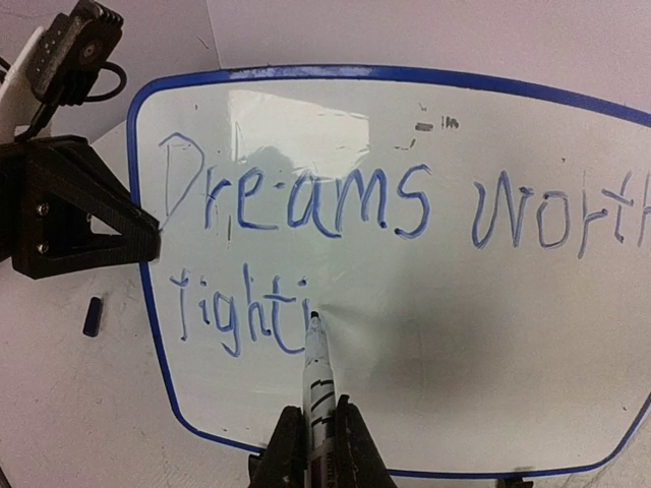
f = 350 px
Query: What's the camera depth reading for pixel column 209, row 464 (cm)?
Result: 20.6 centimeters
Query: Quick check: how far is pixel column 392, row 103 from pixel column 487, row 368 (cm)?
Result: 12.1 centimeters
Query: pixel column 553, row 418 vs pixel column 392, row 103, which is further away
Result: pixel column 553, row 418
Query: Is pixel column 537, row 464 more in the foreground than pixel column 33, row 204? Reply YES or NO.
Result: NO
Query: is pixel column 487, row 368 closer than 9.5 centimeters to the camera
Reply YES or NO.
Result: NO
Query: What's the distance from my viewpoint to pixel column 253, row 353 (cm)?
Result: 16.4 centimeters
